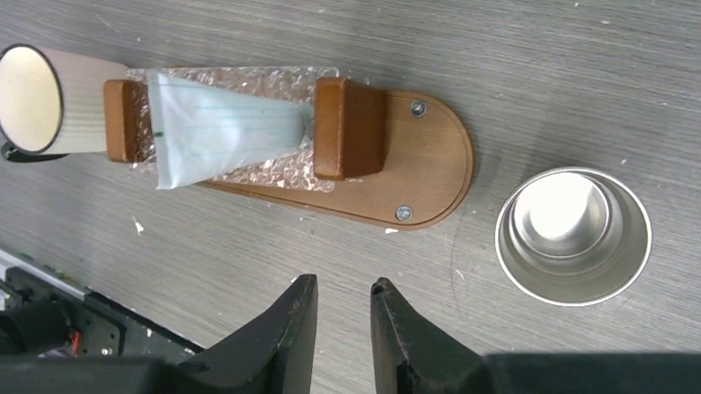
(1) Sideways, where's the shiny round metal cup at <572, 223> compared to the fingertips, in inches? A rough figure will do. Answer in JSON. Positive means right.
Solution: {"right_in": 6}
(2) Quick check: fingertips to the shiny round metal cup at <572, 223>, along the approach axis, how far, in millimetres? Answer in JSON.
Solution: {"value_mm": 120}
